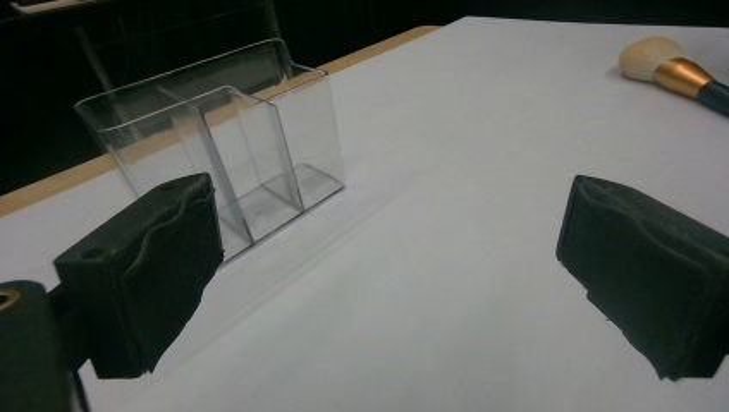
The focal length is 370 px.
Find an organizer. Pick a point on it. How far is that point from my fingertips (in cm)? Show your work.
Where the fingertips would meet: at (381, 189), depth ≈ 10.8 cm
Organizer: at (229, 117), depth ≈ 19.7 cm
Forward = object depth - fingertip depth = 19.7 - 10.8 = 8.9 cm
Right of the fingertips ≈ -7.6 cm
Down from the fingertips ≈ -4.2 cm
Straight-line distance = √(forward² + right² + down²) = √(8.9² + (-7.6)² + (-4.2)²) = 12.4 cm
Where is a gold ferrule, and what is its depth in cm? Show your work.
Location: (679, 74)
Opposite edges: (660, 64), (700, 88)
Span in pixels = √((700 - 660)² + (88 - 64)²) = 47 px
True span ≈ 4.0 cm
Distance from the camera = focal length · true span / span in pixels = 370 · 4.0 / 47 = 31.5 cm
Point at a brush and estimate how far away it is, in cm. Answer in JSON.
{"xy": [652, 62], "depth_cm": 35.0}
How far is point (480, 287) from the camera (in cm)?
19.5
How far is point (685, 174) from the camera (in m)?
0.249
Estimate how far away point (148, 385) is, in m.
0.171
